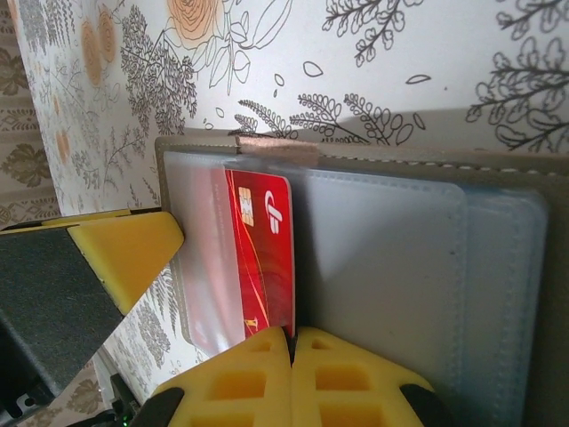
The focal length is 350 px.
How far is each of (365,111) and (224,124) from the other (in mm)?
61

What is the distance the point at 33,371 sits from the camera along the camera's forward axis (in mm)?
117

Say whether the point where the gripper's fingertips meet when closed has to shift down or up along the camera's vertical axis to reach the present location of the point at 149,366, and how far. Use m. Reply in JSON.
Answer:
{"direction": "down", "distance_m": 0.097}

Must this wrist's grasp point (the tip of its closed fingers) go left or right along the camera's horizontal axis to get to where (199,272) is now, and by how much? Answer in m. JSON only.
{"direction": "left", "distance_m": 0.037}

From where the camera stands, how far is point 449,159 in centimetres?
6.4

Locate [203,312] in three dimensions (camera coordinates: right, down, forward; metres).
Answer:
(-0.036, 0.043, 0.150)

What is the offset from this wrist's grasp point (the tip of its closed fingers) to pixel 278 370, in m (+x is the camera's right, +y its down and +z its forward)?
(-0.003, -0.005, -0.025)

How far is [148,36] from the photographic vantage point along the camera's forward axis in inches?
6.12

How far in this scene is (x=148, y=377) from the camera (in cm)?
31.5

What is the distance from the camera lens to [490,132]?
0.197 ft

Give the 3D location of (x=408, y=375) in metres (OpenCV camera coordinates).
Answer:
(0.023, 0.031, 0.066)

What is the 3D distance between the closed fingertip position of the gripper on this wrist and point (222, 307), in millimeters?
46

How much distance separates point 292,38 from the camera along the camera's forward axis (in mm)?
90

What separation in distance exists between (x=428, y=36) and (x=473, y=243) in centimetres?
3.9

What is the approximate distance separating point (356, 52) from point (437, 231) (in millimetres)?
44

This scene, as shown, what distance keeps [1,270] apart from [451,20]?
0.456 ft

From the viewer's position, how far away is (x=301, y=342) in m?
0.08

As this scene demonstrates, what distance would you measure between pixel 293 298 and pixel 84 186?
323mm

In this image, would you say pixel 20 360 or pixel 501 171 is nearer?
pixel 501 171

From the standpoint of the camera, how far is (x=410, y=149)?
2.81 inches

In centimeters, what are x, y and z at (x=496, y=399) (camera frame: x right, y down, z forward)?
(3.6, 3.2, 6.0)

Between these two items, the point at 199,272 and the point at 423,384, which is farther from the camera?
the point at 199,272

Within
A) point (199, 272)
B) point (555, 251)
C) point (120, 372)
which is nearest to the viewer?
point (555, 251)

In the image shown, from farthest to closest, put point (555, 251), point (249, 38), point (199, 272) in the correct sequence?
1. point (199, 272)
2. point (249, 38)
3. point (555, 251)

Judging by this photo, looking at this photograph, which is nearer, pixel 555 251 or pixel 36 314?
pixel 555 251

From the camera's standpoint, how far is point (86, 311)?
11.7cm

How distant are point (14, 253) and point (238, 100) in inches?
3.43
